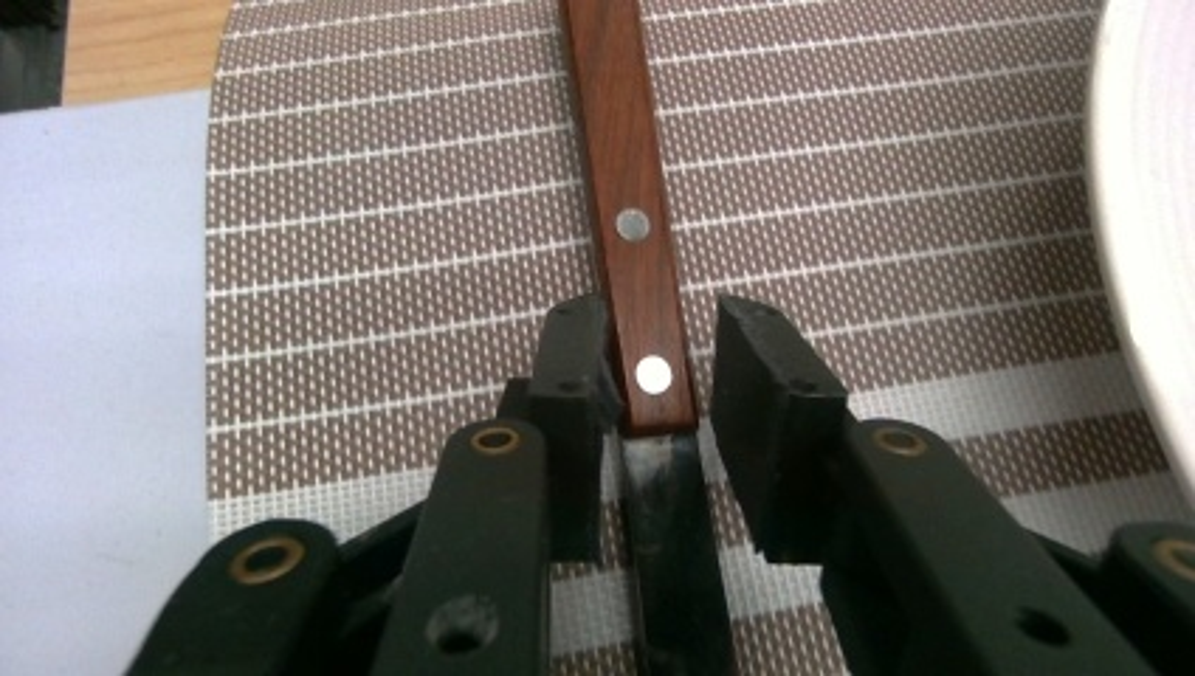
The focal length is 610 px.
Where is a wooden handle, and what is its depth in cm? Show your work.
Location: (604, 29)
Edge pixels: (594, 220), (666, 209)
Size in pixels = √((666 − 594)² + (220 − 209)²) = 73 px
Real size ≈ 1.2 cm
Distance = focal length × real size ÷ size in pixels = 610 × 1.2 ÷ 73 = 10.0 cm
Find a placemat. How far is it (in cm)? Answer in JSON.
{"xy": [872, 119], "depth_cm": 12.7}
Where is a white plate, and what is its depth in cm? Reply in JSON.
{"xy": [1142, 80], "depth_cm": 9.1}
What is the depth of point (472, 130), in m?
0.125
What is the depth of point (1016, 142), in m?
0.126
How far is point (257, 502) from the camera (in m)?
0.106
